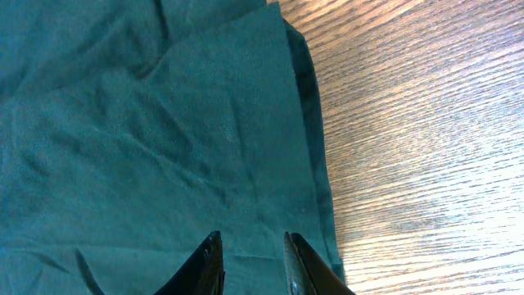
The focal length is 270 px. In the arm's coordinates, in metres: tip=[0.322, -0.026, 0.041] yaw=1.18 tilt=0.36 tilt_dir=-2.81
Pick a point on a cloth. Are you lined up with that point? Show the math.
Cloth: at (162, 136)
Spot straight below the gripper: (283, 196)
Offset right in the picture ≈ -0.074 m
Offset up in the picture ≈ 0.030 m
Picture right, in the arm's axes = (cos(yaw), sin(yaw)) = (cos(1.18), sin(1.18)) = (0.381, 0.925)
Picture up, in the arm's axes = (-sin(yaw), cos(yaw)) = (-0.925, 0.381)
Move = offset right × picture right + offset up × picture up = -0.074 × (0.381, 0.925) + 0.030 × (-0.925, 0.381) = (-0.056, -0.057) m
Target = tip + move = (0.322, -0.026) + (-0.056, -0.057) = (0.266, -0.083) m
Length of the move = √((-0.056)² + (-0.057)²) = 0.080 m
Lined up (within 0.02 m)? 0.080 ≥ 0.02, so no
